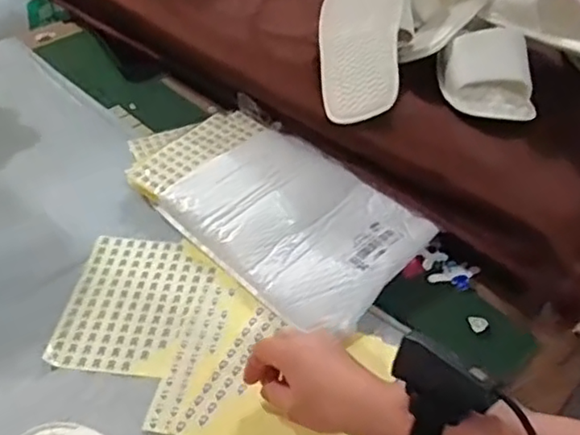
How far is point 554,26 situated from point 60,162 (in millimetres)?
613

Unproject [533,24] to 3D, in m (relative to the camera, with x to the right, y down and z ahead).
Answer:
(0.278, -0.220, 0.705)

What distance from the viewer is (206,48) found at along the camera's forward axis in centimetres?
82.6

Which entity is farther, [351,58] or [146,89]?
[146,89]

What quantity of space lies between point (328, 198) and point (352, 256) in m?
0.09

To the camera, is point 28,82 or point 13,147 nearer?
point 13,147

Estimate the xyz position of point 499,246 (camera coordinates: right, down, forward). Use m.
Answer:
(0.208, 0.028, 0.614)

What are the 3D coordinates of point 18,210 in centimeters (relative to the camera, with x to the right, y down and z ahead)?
(-31.7, -0.8, 72.3)

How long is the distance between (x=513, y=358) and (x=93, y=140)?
22.33 inches

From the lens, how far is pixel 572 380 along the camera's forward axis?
1.867 feet

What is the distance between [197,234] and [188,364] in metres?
0.16

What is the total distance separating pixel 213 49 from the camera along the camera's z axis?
81.9 centimetres

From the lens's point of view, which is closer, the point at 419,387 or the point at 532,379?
the point at 419,387

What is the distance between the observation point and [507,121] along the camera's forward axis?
26.42 inches

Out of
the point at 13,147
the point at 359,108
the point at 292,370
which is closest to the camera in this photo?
the point at 292,370

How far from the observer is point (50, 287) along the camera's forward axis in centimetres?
64.8

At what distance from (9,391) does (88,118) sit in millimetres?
406

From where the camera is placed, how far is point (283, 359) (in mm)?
490

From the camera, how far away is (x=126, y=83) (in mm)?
926

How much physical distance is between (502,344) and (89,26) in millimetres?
809

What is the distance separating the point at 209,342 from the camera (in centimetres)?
59.6

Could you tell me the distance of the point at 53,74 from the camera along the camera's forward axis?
36.51 inches

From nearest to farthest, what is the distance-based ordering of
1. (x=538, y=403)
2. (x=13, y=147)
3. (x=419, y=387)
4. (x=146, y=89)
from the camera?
1. (x=419, y=387)
2. (x=538, y=403)
3. (x=13, y=147)
4. (x=146, y=89)
